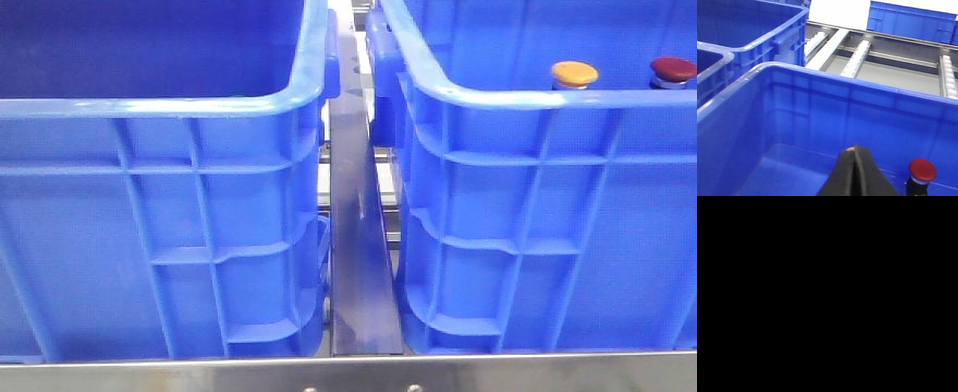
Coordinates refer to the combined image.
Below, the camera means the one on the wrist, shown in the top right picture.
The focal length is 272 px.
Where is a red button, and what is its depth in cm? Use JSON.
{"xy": [922, 171], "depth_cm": 37.1}
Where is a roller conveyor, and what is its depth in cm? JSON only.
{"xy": [856, 57], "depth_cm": 84.6}
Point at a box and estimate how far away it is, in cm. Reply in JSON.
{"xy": [812, 76], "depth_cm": 40.2}
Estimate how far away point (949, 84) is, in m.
0.780
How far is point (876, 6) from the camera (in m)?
1.102
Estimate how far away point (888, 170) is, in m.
0.456
